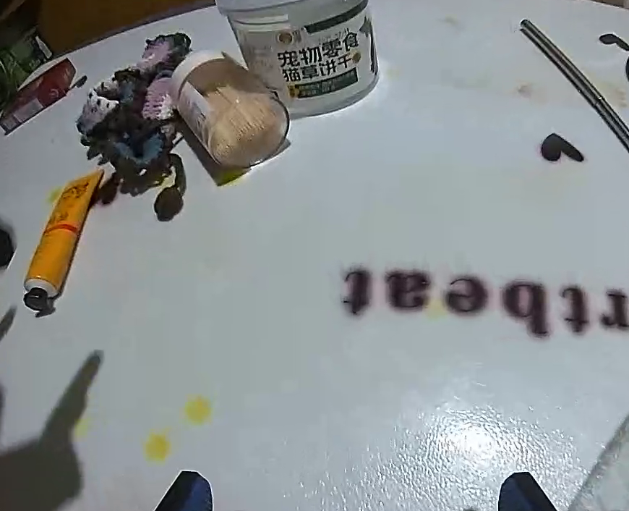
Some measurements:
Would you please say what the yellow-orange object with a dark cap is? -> A squeeze tube
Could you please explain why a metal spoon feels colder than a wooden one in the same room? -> Metal conducts heat away from your hand faster than wood does, so it feels colder even at the same temperature.
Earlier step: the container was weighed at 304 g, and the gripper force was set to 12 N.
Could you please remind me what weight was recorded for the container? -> 304 g
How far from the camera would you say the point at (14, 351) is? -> 238mm
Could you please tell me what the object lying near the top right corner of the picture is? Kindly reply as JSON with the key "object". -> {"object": "metal rod"}
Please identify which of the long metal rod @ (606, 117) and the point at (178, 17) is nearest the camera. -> The long metal rod @ (606, 117)
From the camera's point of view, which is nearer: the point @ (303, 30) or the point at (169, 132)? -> The point @ (303, 30)
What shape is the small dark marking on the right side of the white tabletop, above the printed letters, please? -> A heart
